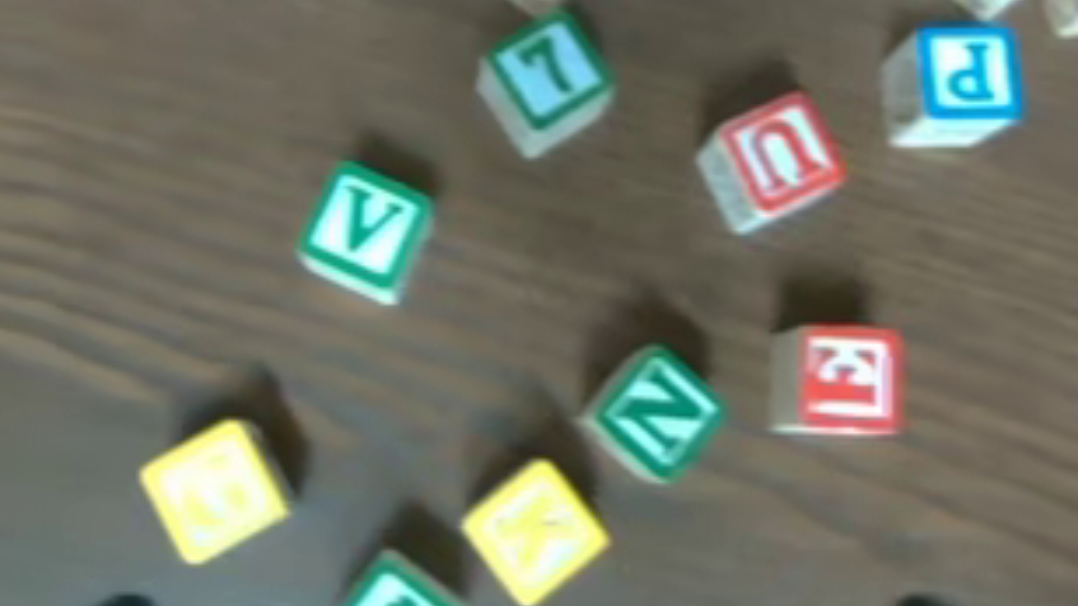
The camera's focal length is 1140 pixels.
- Would the test x > width / 2 evaluate to true for the yellow cube at <211, 481>?
- No.
- If air were blown at the yellow cube at <211, 481> from the outside inward toward the photo's middle, which way would the yellow cube at <211, 481> be pushed, left or right?
- Right.
